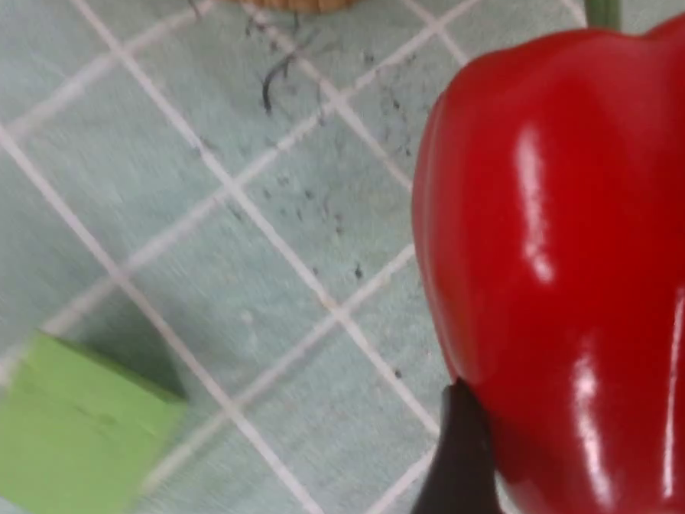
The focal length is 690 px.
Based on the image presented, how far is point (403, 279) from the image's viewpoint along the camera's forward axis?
0.21 meters

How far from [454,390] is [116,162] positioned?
0.450 feet

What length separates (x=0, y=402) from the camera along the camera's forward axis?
0.16m

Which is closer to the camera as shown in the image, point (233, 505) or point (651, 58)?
point (651, 58)

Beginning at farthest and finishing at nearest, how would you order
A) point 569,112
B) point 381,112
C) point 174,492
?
point 381,112
point 174,492
point 569,112

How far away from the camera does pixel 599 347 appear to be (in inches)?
3.57

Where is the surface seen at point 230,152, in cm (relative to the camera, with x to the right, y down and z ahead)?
(-3.3, -3.1, 20.9)

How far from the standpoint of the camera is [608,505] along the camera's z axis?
9.4 cm

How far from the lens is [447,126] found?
10.5 centimetres

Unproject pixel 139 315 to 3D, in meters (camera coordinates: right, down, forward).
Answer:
(-0.057, 0.017, 0.198)

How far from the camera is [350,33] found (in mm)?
220

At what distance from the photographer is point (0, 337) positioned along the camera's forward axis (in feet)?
0.64

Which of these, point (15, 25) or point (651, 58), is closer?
point (651, 58)

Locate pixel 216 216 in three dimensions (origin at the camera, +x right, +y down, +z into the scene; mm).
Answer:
(-37, -12, 206)

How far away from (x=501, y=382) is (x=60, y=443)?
109 mm

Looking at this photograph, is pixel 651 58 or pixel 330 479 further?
pixel 330 479

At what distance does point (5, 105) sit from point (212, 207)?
0.07 m

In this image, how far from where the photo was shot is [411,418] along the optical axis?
20.1cm

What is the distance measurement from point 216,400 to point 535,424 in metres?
0.12

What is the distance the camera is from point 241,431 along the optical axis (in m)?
0.20

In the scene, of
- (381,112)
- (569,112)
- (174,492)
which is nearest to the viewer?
(569,112)

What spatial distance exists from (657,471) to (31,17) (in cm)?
20.5

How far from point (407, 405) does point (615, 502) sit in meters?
0.11
